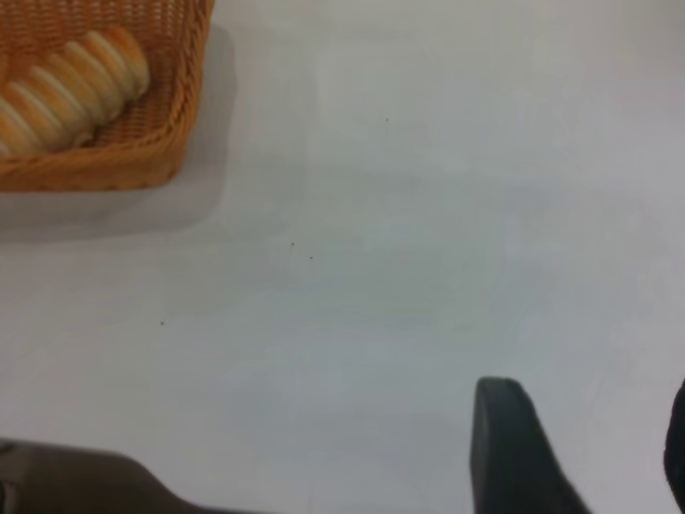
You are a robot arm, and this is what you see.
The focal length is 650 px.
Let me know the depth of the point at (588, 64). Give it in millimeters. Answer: 548
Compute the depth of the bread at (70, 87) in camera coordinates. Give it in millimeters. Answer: 444
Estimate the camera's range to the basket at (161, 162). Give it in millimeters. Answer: 426
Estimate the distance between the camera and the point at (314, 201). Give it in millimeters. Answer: 482
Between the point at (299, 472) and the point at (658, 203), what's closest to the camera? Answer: point at (299, 472)
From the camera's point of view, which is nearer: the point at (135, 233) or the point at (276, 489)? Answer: point at (276, 489)
